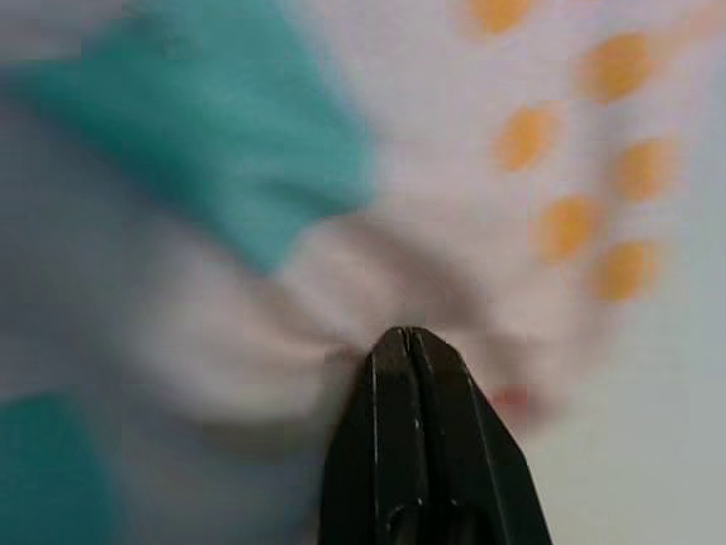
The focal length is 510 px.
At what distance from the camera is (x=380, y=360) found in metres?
0.085

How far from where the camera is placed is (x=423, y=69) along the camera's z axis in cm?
8.0

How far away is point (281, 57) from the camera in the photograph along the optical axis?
7.1cm

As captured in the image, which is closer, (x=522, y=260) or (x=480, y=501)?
(x=480, y=501)

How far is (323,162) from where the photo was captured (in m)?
0.077

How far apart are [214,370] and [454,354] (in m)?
0.040

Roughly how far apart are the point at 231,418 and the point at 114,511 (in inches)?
0.86

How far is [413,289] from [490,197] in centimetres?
2.2

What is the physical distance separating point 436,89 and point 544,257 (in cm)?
4.2

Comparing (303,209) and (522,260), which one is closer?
(303,209)

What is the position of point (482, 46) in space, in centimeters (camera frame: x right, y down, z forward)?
(1.9, -3.7, 8.3)

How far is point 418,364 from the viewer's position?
0.284ft

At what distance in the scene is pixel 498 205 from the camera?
94 millimetres

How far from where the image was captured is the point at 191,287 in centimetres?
7.7

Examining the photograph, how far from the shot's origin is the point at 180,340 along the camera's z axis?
3.10 inches

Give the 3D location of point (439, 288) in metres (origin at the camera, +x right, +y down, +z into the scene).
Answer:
(0.014, 0.003, 0.095)

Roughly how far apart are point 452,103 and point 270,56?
31 mm

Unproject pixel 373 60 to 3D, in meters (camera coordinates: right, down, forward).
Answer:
(0.001, -0.032, 0.076)

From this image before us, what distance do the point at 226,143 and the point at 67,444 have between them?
0.050 m

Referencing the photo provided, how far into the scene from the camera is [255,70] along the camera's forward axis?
0.070m
